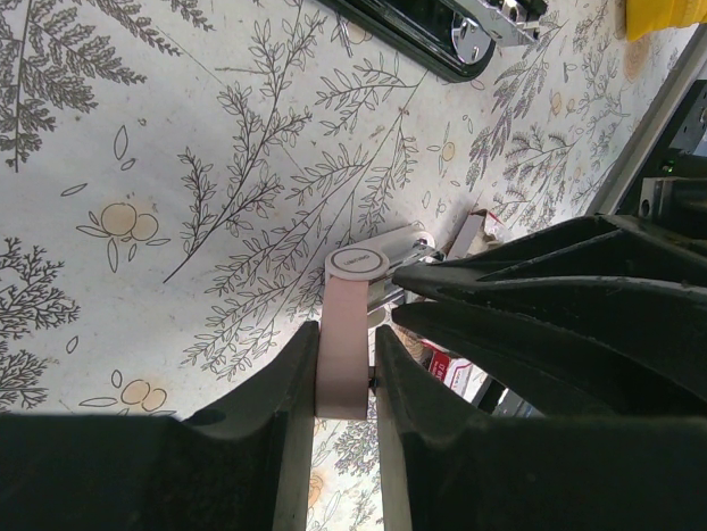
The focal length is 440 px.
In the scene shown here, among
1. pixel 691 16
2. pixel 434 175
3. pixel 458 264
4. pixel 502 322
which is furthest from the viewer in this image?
pixel 691 16

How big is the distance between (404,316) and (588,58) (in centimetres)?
22.8

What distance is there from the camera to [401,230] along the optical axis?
0.684ft

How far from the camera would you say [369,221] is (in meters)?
0.198

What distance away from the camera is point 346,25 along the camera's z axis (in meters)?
0.159

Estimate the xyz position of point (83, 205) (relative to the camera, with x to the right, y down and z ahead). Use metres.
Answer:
(-0.076, -0.017, 0.124)

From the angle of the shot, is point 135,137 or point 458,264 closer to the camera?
point 135,137

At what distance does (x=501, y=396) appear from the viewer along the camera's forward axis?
1.139 feet

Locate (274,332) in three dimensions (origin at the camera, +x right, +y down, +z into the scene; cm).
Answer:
(-3.3, 2.8, 18.2)

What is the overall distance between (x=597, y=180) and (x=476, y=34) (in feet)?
0.673

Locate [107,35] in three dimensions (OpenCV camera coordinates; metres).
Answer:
(-0.064, -0.060, 0.115)

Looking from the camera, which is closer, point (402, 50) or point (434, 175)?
point (402, 50)

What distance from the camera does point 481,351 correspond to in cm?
14.3

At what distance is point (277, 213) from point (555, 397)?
111 mm

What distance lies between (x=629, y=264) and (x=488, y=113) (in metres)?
0.121

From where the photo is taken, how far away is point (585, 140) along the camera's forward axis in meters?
0.307

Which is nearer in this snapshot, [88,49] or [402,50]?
[88,49]

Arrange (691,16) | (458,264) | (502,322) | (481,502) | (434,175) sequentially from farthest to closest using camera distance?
(691,16) > (434,175) > (458,264) > (502,322) > (481,502)

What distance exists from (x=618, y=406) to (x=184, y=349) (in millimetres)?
136

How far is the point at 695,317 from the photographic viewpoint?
0.278ft

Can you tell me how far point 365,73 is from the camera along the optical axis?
17.1 cm

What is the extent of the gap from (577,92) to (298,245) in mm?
218

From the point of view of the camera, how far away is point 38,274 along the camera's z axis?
0.400 feet
